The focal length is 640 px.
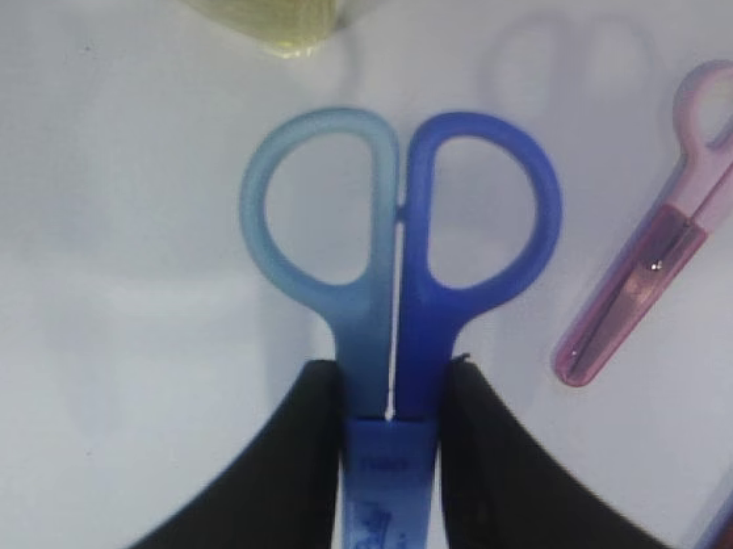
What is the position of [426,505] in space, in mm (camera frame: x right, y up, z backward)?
(11, -42, -121)

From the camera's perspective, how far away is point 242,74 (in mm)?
199

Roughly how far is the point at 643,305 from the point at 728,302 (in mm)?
32

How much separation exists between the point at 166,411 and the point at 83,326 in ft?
0.121

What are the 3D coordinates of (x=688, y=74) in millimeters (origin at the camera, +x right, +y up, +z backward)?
(107, 67, -211)

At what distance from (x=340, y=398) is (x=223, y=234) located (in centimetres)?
10.7

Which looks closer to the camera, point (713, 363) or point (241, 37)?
point (241, 37)

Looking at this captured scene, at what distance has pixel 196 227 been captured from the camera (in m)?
0.204

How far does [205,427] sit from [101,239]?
68 millimetres

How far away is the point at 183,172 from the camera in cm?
20.1

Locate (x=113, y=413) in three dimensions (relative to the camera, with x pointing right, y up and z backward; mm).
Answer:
(-79, -43, -209)

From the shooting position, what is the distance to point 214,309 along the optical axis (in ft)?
0.682

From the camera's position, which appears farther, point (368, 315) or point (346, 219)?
point (346, 219)

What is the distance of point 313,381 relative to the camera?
110 mm

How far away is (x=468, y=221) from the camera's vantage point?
21.2 centimetres

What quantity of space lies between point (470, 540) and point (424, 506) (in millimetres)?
32

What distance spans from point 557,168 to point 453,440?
13.6cm

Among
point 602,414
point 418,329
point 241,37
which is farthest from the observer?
point 602,414

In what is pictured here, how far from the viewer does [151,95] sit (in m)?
0.197

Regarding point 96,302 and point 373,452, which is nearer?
point 373,452

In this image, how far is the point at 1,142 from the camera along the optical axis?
19.5 centimetres

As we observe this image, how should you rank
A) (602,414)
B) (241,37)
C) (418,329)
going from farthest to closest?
(602,414)
(241,37)
(418,329)

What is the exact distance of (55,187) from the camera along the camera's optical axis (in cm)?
19.8
